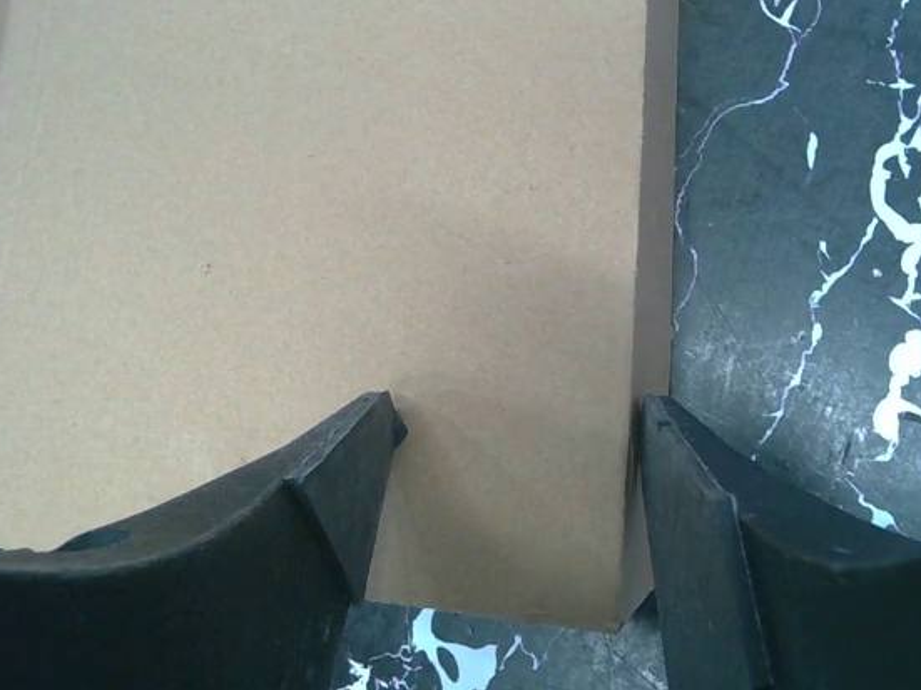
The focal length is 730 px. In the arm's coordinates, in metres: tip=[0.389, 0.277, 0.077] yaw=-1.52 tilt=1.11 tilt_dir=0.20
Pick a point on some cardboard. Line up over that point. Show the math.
Cardboard: at (305, 187)
Spot straight below the gripper: (515, 411)
Error right in the picture ≈ -0.051 m
Error up in the picture ≈ 0.055 m
Picture right, in the arm's axes = (cos(yaw), sin(yaw)) = (cos(-1.52), sin(-1.52)) = (0.051, -0.999)
Picture up, in the arm's axes = (-sin(yaw), cos(yaw)) = (0.999, 0.051)
Move = error right × picture right + error up × picture up = -0.051 × (0.051, -0.999) + 0.055 × (0.999, 0.051) = (0.052, 0.054) m
Target = tip + move = (0.389, 0.277) + (0.052, 0.054) = (0.441, 0.331) m
Distance to move = √(0.052² + 0.054²) = 0.075 m
Lined up before the move (within 0.02 m)? 0.075 ≥ 0.02, so no
